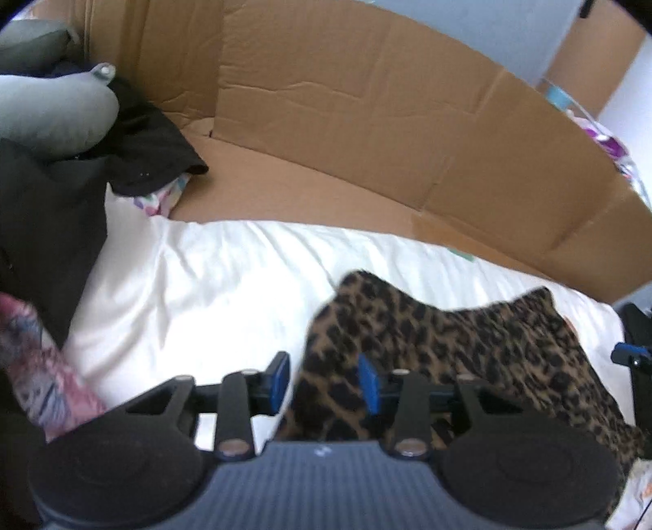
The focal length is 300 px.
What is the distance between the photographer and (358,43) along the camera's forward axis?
0.684 ft

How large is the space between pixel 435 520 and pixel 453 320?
0.215 m

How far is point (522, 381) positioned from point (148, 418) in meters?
0.285

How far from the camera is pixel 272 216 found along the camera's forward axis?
309mm

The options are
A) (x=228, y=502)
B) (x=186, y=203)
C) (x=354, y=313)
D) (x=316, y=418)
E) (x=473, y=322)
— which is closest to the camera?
(x=228, y=502)

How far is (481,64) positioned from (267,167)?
0.262 m

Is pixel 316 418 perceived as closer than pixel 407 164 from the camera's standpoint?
Yes

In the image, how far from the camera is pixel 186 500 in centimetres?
3.9

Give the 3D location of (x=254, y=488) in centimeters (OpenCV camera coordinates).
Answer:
(-1.2, 3.6, 4.5)

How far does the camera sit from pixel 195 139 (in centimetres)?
33.9

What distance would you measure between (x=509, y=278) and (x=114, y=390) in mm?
395

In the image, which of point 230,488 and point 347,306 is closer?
point 230,488

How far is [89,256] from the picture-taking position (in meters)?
0.161

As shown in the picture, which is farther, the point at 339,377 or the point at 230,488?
the point at 339,377

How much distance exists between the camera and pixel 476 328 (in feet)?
0.780

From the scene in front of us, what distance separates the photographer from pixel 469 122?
23.2cm

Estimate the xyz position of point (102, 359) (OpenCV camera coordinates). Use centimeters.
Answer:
(-14.4, 4.6, 15.5)

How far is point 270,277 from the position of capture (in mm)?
242

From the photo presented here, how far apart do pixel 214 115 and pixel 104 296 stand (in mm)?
268

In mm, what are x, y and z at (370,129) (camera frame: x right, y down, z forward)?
(49, -164, 279)

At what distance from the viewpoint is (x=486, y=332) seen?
0.237 metres

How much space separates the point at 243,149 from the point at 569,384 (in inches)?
18.50

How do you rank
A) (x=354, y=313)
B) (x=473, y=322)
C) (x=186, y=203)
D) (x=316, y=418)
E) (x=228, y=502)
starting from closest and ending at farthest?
(x=228, y=502)
(x=316, y=418)
(x=354, y=313)
(x=473, y=322)
(x=186, y=203)
